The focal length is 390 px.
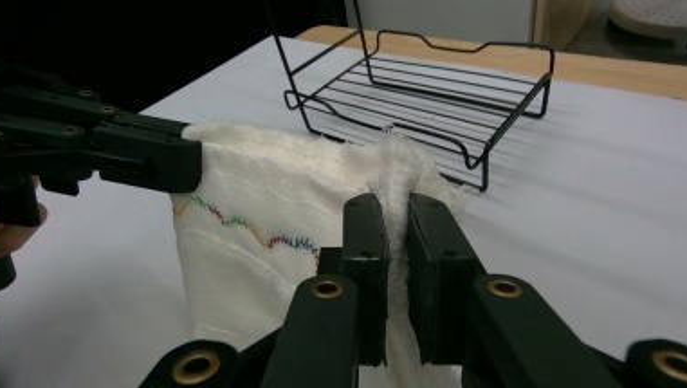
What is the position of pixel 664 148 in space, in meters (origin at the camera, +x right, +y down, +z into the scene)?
(0.238, -0.033, 0.281)

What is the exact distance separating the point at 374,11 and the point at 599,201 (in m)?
1.696

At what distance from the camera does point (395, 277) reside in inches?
3.78

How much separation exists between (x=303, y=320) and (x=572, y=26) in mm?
1924

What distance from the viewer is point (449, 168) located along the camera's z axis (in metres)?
0.322

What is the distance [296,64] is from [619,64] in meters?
0.389

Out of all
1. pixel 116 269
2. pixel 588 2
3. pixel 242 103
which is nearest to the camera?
pixel 116 269

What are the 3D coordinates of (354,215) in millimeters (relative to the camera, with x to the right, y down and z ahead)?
(3, 5, 92)

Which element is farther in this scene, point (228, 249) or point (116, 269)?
point (116, 269)

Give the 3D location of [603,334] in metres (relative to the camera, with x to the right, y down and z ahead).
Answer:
(0.136, 0.074, 0.198)

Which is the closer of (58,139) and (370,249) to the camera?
(370,249)

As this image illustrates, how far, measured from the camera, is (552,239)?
0.249 m

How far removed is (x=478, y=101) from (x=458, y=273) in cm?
34.1

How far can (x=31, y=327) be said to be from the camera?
0.984ft

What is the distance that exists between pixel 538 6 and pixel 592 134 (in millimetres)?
1244

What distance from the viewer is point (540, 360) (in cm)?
5.1

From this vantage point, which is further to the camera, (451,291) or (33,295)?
(33,295)

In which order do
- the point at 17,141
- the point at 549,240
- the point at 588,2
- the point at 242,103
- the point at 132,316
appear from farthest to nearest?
the point at 588,2 > the point at 242,103 > the point at 132,316 > the point at 549,240 > the point at 17,141

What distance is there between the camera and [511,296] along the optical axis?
6.5 centimetres

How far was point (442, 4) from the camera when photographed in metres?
1.513

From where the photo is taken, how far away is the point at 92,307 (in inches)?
11.79

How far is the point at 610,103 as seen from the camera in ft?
1.090

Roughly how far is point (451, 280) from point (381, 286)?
1.4 centimetres
